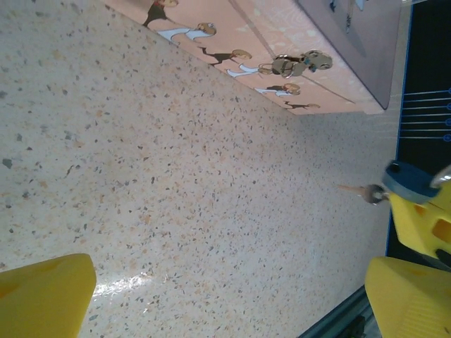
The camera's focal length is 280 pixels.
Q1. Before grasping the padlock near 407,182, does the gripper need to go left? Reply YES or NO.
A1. NO

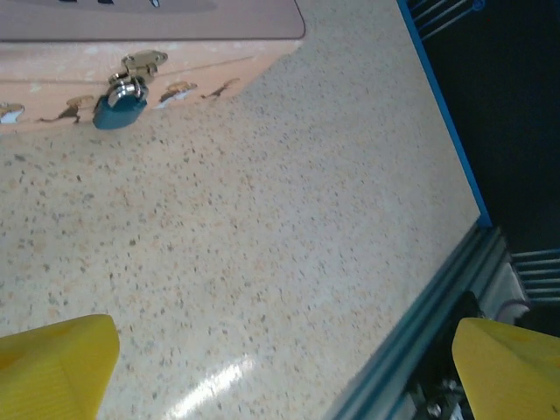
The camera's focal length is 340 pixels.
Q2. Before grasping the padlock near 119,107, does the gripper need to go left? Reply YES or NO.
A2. YES

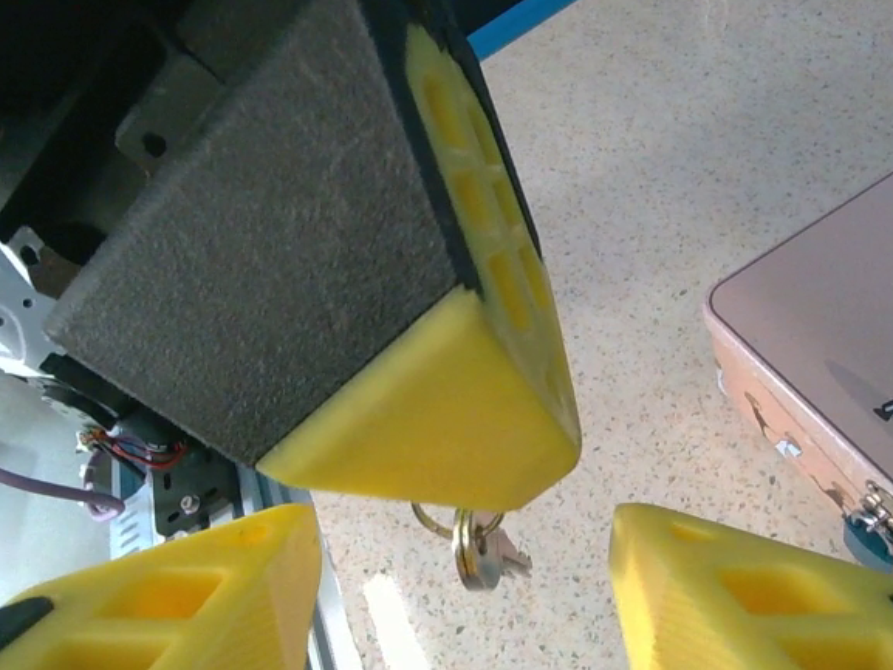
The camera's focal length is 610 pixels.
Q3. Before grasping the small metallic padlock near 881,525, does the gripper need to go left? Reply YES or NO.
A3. NO

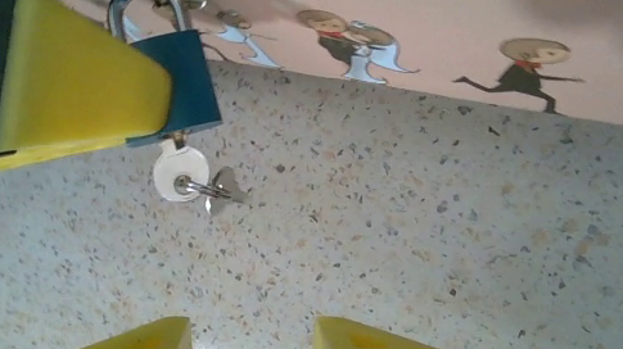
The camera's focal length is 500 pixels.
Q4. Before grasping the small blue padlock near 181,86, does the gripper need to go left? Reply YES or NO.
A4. YES

